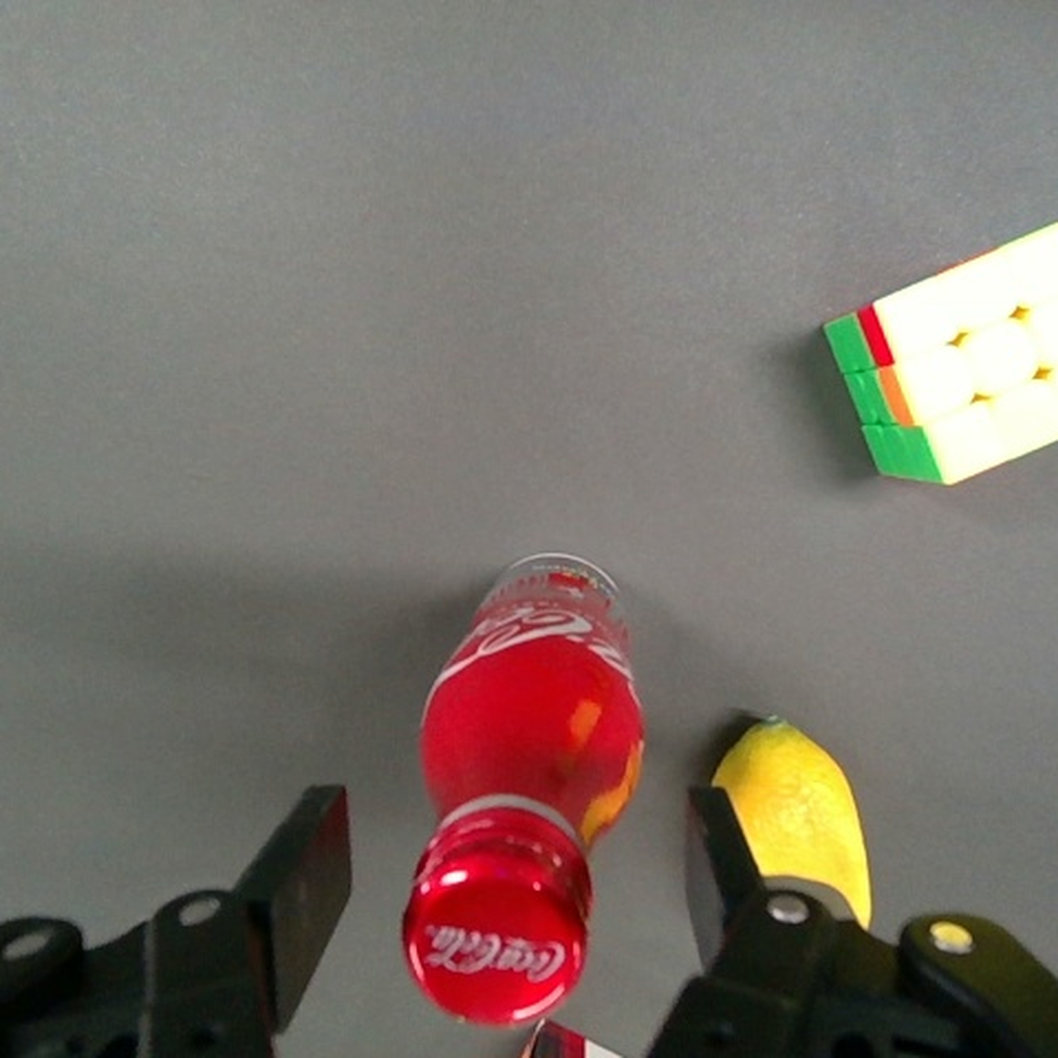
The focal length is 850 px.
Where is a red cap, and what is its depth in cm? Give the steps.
Location: (501, 893)
Edge pixels: (409, 908), (585, 923)
Span in the image = sqrt((585 - 409)**2 + (923 - 908)**2) = 177 px
True span ~ 2.6 cm
Distance from the camera = focal length * true span / span in the image = 850 * 2.6 / 177 = 12.5 cm
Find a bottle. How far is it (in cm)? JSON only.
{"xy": [532, 721], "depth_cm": 16.6}
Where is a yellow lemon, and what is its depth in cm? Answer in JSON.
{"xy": [792, 794], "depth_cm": 27.0}
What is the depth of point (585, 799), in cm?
15.4
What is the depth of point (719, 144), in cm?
28.2
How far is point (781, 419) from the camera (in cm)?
29.4
